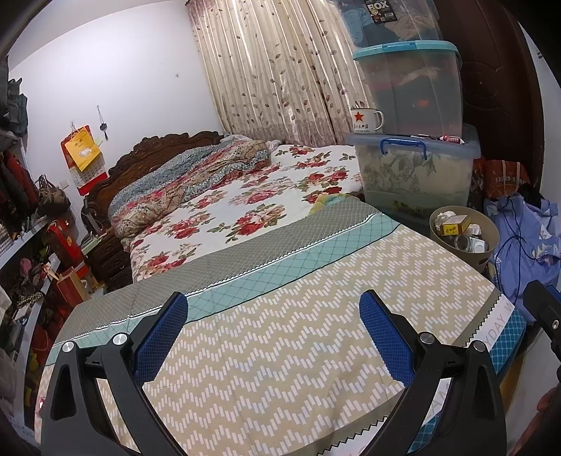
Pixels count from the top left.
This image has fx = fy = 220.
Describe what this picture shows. A bedroom with a large bed covered by patterned bedding, stacked plastic bins beside a curtain, a cluttered dresser on the left, and dark gripper fingers in the foreground.
I want the one farther from the camera, the mug seen at [364, 121] or the zigzag blanket seen at [280, 351]. Tell me briefly. That would be the mug.
How far does the camera sit from the surface at [375, 184]? (Unit: cm) Tell me briefly. Roughly 67.6 cm from the viewpoint.
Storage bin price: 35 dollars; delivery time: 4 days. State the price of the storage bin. The storage bin costs 35 dollars.
Tell me how far into the scene the surface at [305, 259] sits, measured from the camera. (Unit: cm) Tell me briefly. Somewhere near 45.1 cm.
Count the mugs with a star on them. Just one.
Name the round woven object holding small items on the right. It is a small basket.
